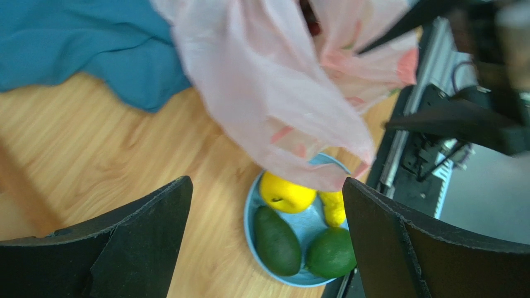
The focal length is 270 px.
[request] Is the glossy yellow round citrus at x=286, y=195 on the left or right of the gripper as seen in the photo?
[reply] Right, no doubt.
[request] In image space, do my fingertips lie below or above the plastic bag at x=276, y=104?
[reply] In the picture, the fingertips are below the plastic bag at x=276, y=104.
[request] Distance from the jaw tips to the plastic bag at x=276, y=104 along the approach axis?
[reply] The plastic bag at x=276, y=104: 11.3 centimeters.
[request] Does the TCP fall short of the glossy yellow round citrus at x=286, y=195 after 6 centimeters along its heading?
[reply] yes
